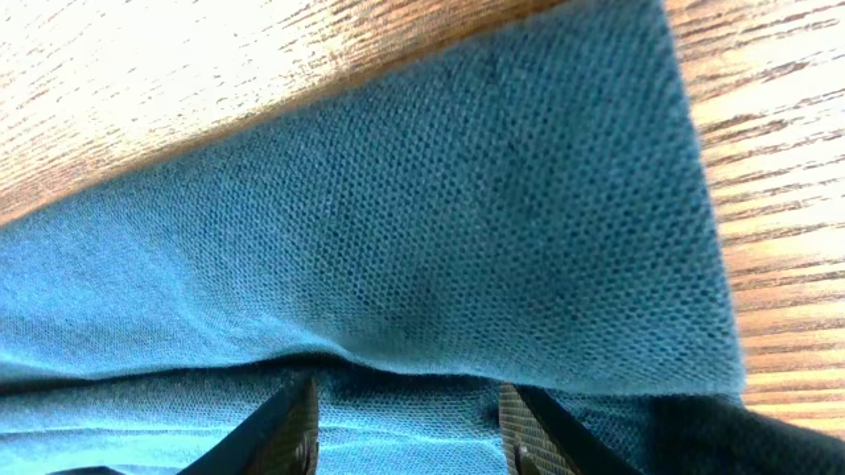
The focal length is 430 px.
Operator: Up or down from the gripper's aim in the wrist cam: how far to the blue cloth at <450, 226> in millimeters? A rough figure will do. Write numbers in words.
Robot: up by forty-one millimetres
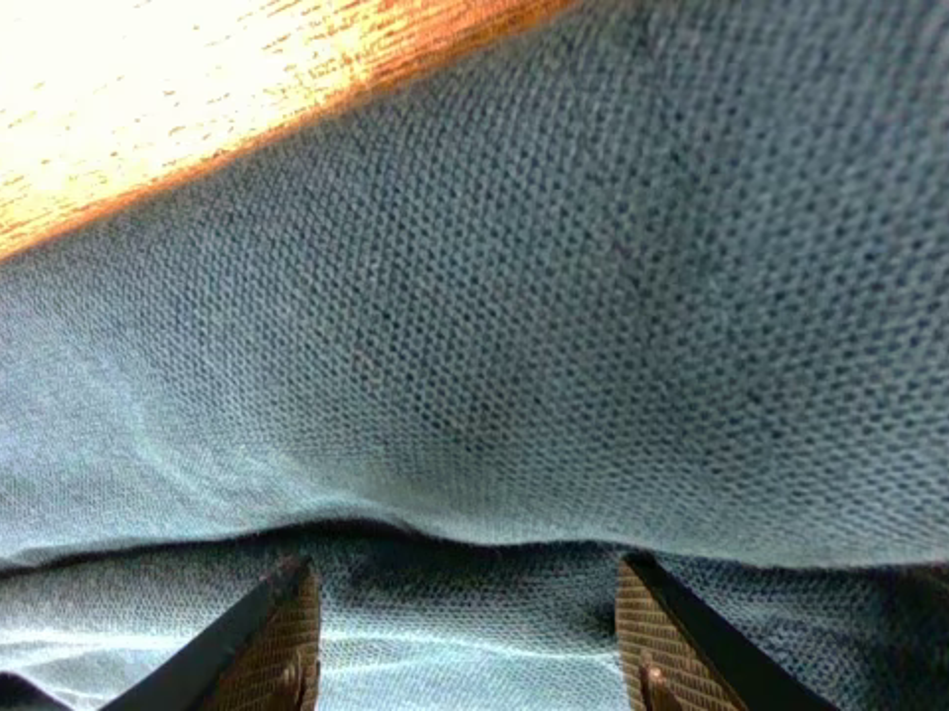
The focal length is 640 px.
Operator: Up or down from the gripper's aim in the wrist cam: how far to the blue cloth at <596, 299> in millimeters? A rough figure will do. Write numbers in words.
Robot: up by forty-six millimetres
